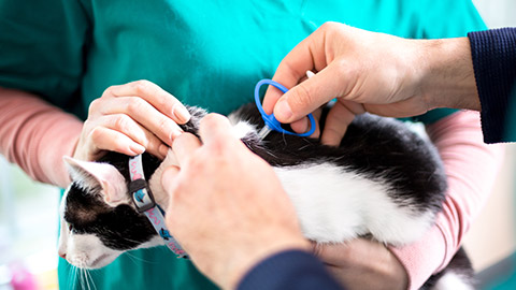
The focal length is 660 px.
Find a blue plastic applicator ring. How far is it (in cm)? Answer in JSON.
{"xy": [271, 117], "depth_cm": 44.8}
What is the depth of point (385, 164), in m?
0.47
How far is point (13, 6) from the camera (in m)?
0.46
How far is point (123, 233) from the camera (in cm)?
44.6
